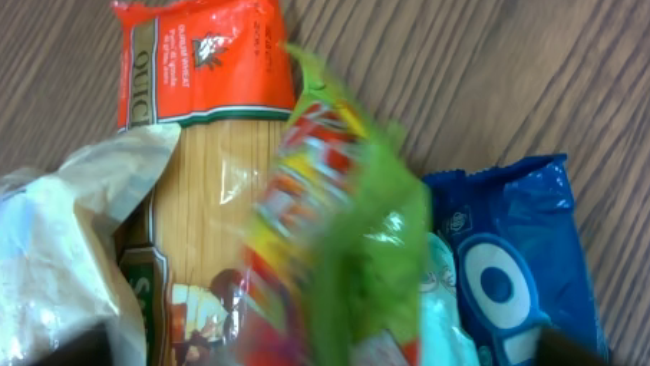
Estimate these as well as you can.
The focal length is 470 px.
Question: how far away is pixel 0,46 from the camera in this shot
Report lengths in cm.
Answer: Around 24.4 cm.

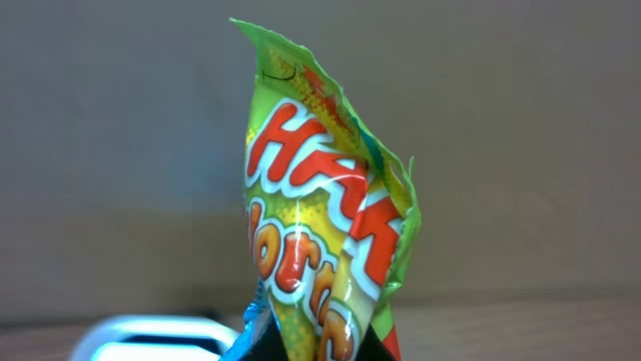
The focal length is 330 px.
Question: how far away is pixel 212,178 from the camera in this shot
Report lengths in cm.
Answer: Around 18.1 cm.

